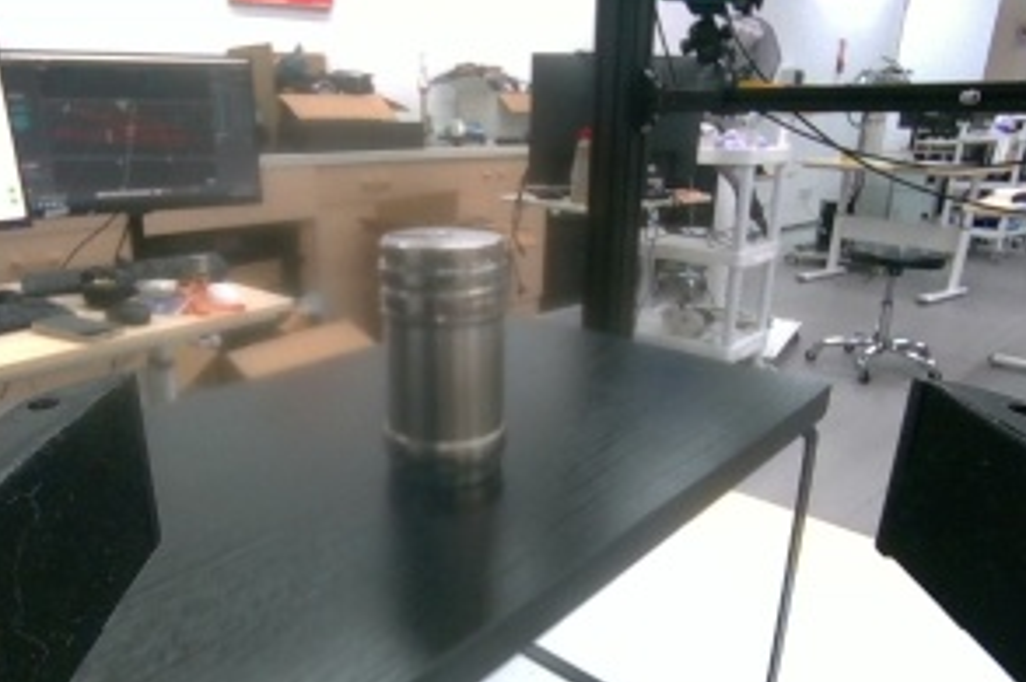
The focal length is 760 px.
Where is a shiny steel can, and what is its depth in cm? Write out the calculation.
Position in the image: (446, 264)
Opposite edges: (390, 356), (502, 356)
Size in the image = 502 − 390 = 112 px
Actual size ≈ 3.5 cm
Distance from the camera = focal length × actual size / size in the image = 760 × 3.5 / 112 = 23.8 cm
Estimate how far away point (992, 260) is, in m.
4.966
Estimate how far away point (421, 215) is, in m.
3.077
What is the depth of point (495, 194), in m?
3.324
